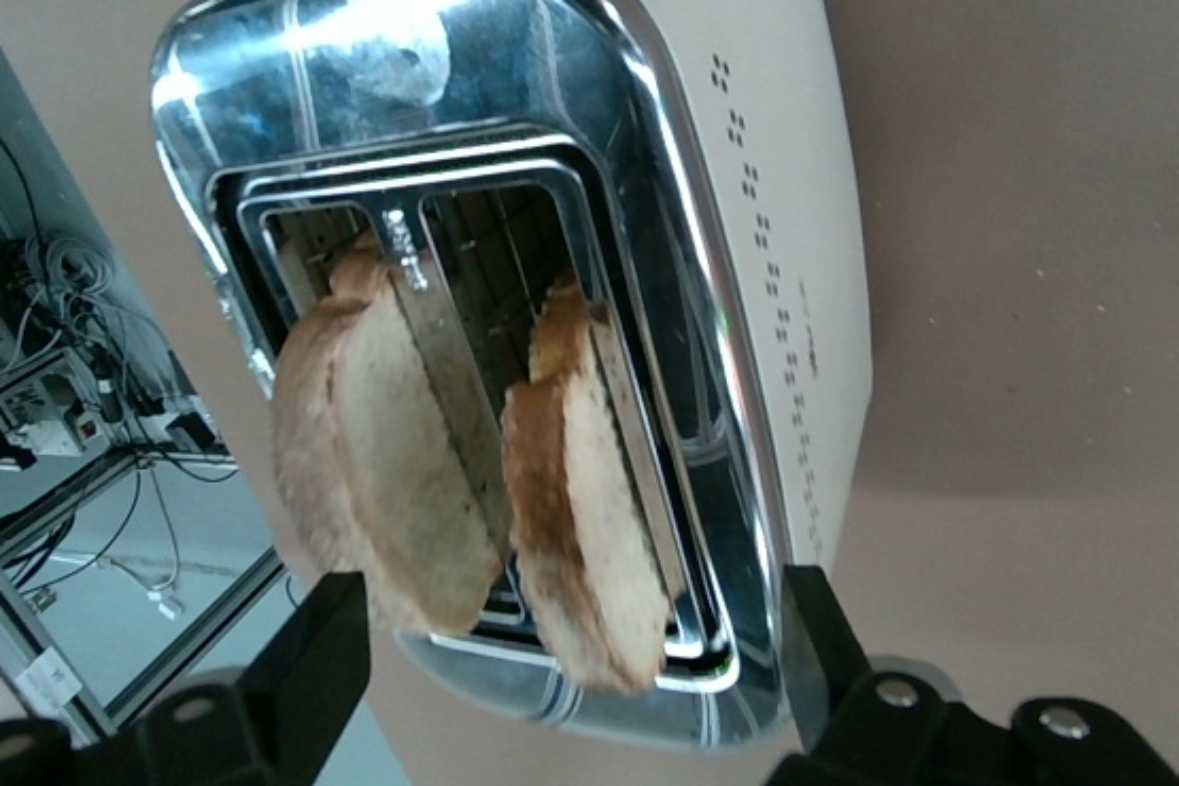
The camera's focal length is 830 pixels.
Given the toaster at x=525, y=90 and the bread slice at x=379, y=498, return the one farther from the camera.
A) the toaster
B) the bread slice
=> B
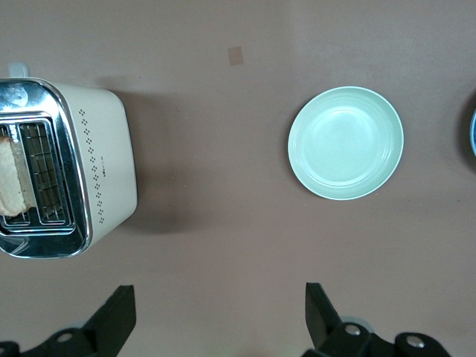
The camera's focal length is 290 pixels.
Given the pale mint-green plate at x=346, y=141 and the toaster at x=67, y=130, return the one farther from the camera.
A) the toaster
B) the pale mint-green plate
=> B
